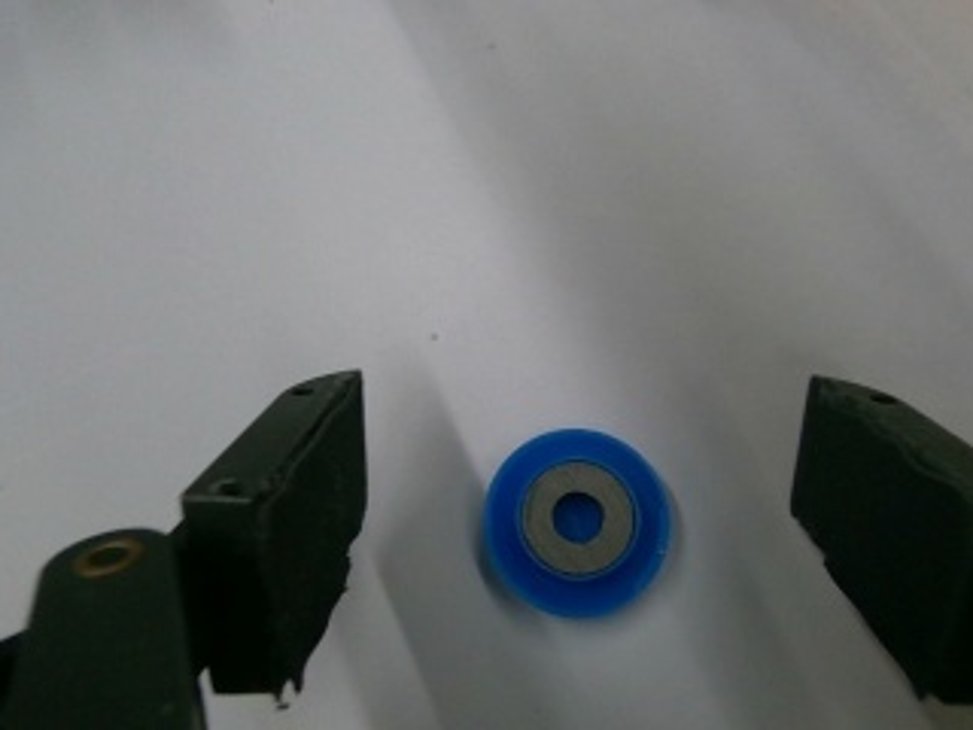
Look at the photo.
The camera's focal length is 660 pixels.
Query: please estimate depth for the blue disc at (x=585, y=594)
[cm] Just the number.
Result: 9.9
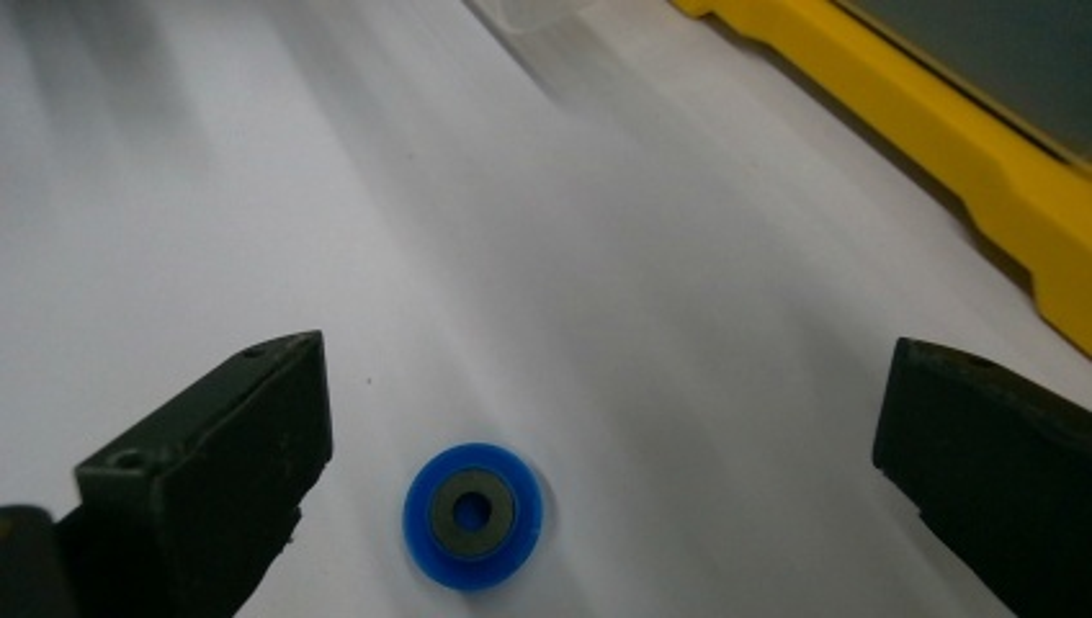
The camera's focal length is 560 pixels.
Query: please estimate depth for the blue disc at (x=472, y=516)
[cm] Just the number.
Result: 11.8
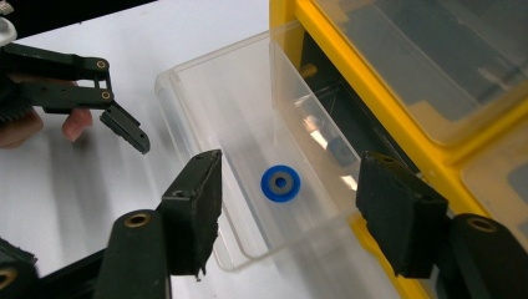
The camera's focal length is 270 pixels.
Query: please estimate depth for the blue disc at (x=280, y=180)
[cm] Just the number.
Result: 20.2
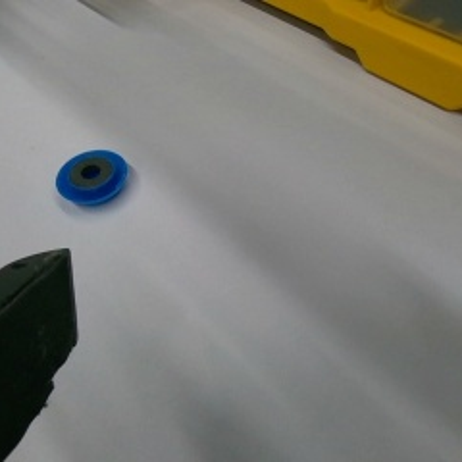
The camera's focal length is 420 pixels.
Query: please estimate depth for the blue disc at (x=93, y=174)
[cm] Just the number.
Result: 17.6
